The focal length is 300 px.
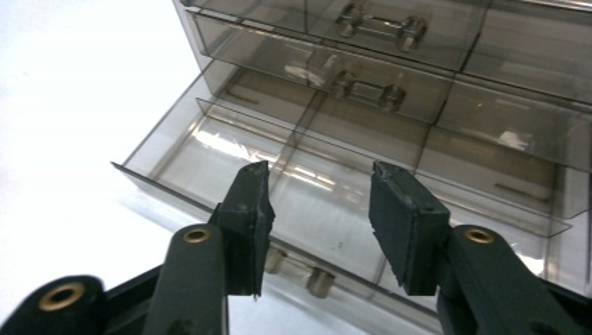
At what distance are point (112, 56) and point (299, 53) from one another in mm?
197

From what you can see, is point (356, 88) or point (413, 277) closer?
point (413, 277)

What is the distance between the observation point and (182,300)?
0.051 metres

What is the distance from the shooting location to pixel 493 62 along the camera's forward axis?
0.117m

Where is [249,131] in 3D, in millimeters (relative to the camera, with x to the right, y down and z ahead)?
(-32, -24, 207)

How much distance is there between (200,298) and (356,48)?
0.122 meters

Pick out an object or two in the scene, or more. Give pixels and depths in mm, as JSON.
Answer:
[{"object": "drawer handle", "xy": [300, 272], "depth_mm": 144}]

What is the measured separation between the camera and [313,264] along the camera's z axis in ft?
0.439

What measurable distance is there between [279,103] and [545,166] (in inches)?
6.67

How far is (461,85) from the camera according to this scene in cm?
12.9

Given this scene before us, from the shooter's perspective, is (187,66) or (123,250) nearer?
(123,250)

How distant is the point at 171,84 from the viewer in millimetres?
239

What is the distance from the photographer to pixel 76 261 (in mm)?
166

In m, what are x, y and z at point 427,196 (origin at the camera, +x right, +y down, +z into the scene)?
(0.033, 0.007, 0.075)

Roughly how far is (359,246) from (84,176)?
17.9 centimetres

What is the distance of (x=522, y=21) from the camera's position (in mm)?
102

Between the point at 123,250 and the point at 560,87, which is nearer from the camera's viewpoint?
the point at 560,87

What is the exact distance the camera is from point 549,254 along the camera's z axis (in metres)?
0.152
